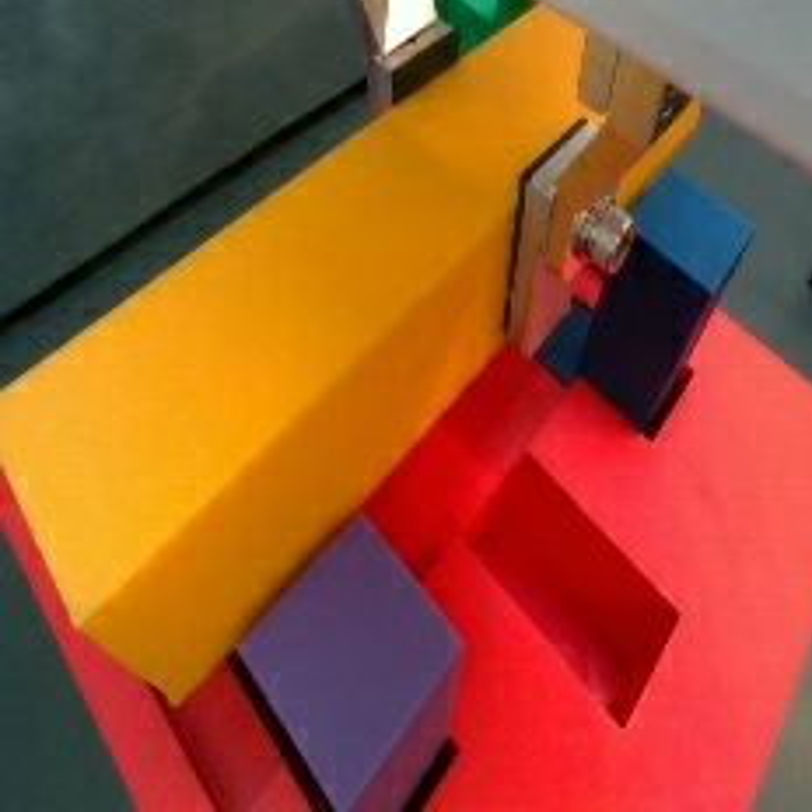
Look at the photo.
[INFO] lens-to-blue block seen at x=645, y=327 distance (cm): 17.2
